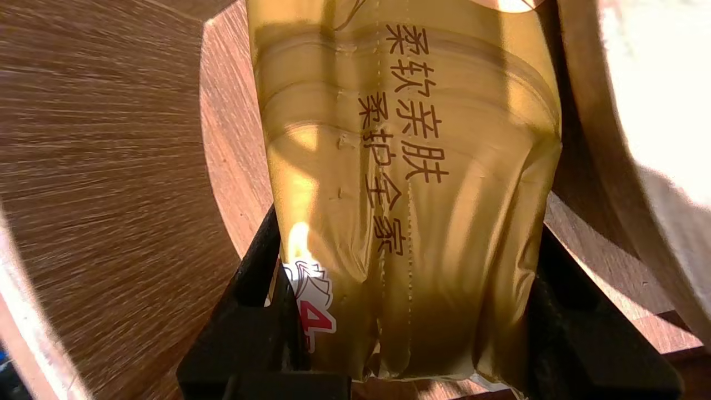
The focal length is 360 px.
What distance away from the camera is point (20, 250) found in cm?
12.2

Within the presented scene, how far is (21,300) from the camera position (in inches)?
4.79

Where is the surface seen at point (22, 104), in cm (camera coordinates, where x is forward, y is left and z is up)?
(12.1, 11.6, 3.4)

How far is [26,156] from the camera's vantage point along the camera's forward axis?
0.409 ft

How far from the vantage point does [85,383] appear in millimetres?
129

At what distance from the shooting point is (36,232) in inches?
4.94

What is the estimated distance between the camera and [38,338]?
0.123 meters

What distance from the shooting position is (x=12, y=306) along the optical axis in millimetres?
121

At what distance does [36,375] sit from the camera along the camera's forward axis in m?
0.124

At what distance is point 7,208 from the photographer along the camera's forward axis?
0.396ft

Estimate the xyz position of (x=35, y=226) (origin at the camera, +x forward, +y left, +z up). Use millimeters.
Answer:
(125, 115, -9)

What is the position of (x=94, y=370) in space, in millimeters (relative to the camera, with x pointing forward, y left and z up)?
(132, 99, -63)
